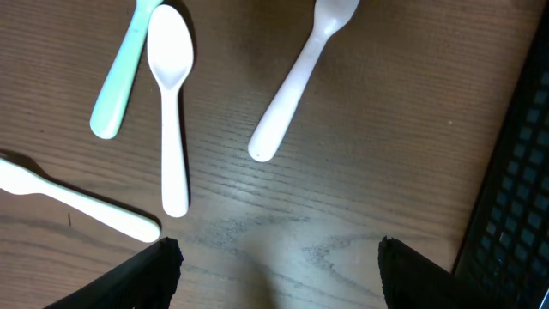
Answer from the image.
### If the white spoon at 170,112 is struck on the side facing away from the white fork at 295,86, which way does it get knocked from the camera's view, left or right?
right

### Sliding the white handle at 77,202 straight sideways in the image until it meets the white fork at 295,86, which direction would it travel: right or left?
right

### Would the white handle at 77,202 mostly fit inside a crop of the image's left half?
yes

